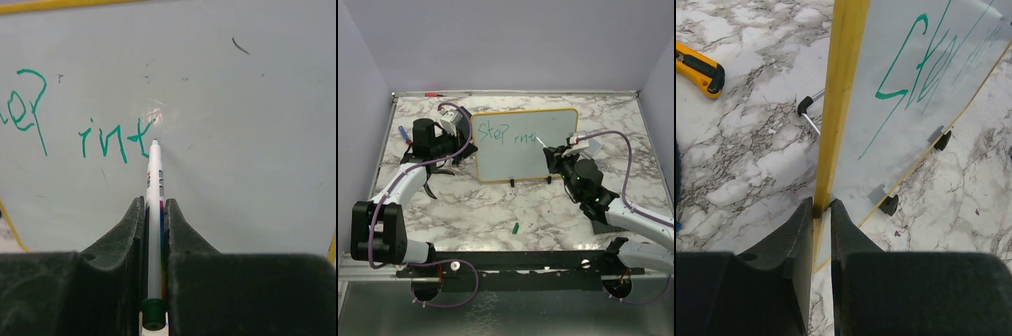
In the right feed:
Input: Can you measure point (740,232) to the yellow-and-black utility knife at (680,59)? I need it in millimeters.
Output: Roughly 185 mm.
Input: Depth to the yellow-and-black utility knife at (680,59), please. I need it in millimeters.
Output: Roughly 271 mm.
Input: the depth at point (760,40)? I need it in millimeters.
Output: Roughly 334 mm.
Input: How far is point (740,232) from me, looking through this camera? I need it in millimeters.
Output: Roughly 265 mm.
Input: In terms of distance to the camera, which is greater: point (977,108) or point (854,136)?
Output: Point (977,108).
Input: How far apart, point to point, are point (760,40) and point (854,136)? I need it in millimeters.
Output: Roughly 289 mm.
